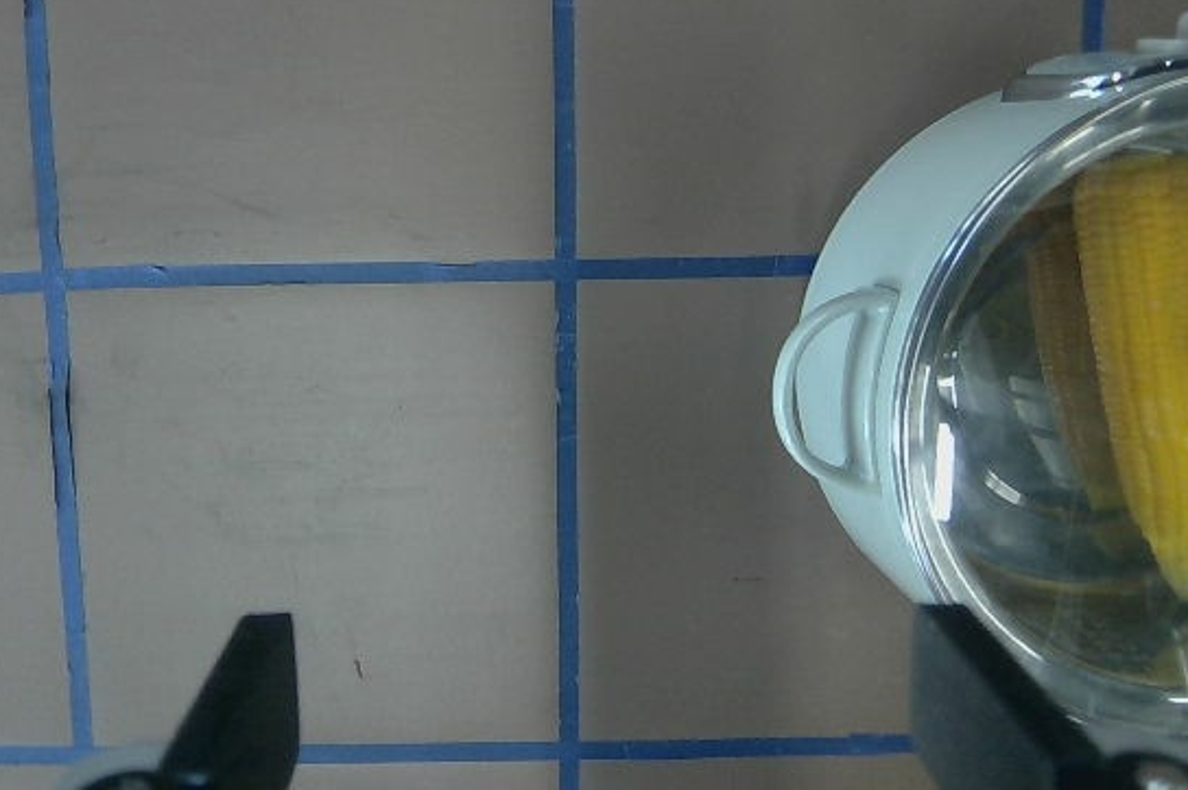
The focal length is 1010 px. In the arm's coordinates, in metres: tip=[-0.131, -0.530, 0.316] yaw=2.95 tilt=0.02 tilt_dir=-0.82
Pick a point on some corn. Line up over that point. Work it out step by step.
Corn: at (1138, 201)
Spot straight below the gripper: (554, 328)
Gap right in the image ≈ 0.216 m
Gap up in the image ≈ 0.061 m
Image right, in the arm's axes = (cos(yaw), sin(yaw)) = (cos(2.95), sin(2.95)) = (-0.982, 0.190)
Image up, in the arm's axes = (-sin(yaw), cos(yaw)) = (-0.190, -0.982)
Move = gap right * image right + gap up * image up = 0.216 * (-0.982, 0.190) + 0.061 * (-0.190, -0.982) = (-0.224, -0.019) m
Target = tip + move = (-0.131, -0.530) + (-0.224, -0.019) = (-0.355, -0.549) m
Distance to move = sqrt((-0.224)^2 + (-0.019)^2) = 0.225 m
Already lined up (within 0.02 m)? 0.225 >= 0.02, so no
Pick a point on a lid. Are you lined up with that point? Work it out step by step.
Lid: at (1051, 409)
Spot straight below the gripper: (554, 328)
Gap right in the image ≈ 0.212 m
Gap up in the image ≈ -0.029 m
Image right, in the arm's axes = (cos(yaw), sin(yaw)) = (cos(2.95), sin(2.95)) = (-0.982, 0.190)
Image up, in the arm's axes = (-sin(yaw), cos(yaw)) = (-0.190, -0.982)
Move = gap right * image right + gap up * image up = 0.212 * (-0.982, 0.190) + (-0.029) * (-0.190, -0.982) = (-0.203, 0.069) m
Target = tip + move = (-0.131, -0.530) + (-0.203, 0.069) = (-0.334, -0.461) m
Distance to move = sqrt((-0.203)^2 + 0.069^2) = 0.214 m
Lined up (within 0.02 m)? 0.214 >= 0.02, so no
